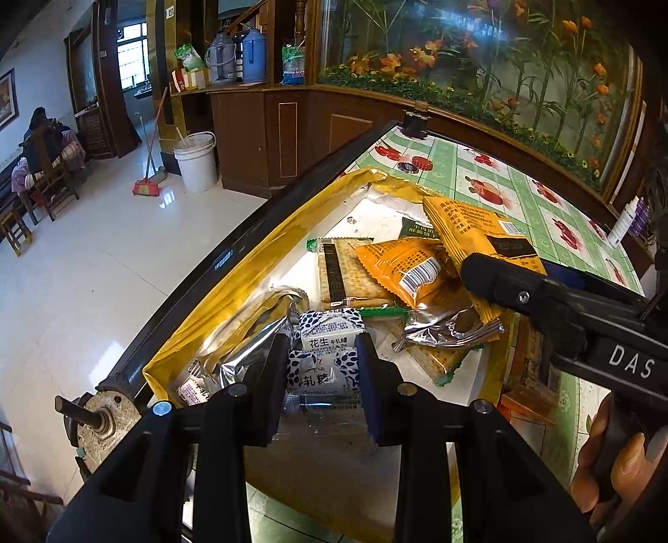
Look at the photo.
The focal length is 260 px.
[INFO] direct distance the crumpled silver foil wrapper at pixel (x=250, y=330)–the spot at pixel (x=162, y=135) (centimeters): 229.2
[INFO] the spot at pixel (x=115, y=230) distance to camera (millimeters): 1389
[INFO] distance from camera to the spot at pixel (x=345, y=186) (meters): 0.248
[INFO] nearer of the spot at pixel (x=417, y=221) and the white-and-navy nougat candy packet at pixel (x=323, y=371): white-and-navy nougat candy packet at pixel (x=323, y=371)
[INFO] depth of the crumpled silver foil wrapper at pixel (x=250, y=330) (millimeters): 136
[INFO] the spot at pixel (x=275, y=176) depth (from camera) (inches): 57.9
